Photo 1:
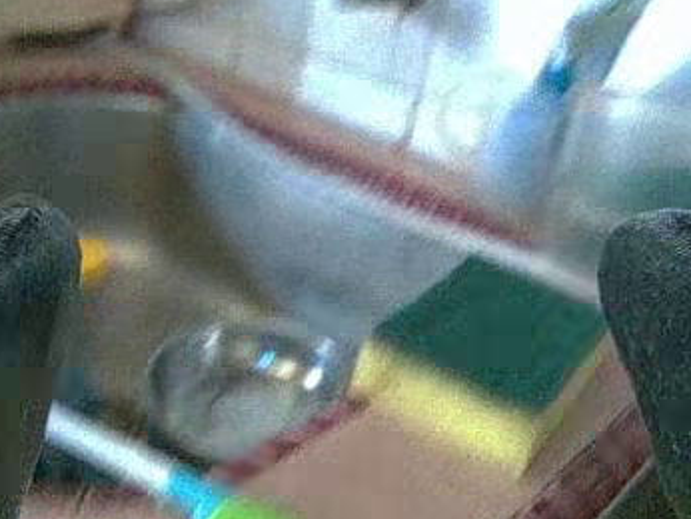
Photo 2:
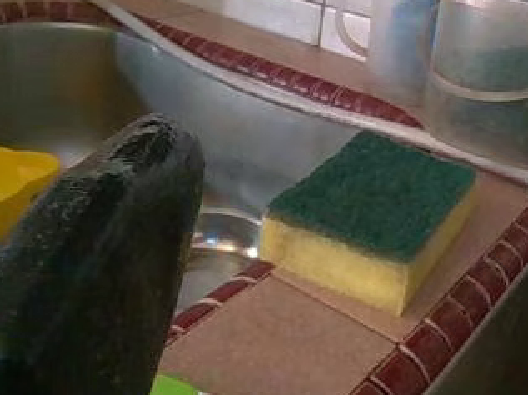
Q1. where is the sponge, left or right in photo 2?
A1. right

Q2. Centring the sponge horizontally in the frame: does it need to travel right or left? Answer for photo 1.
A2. left

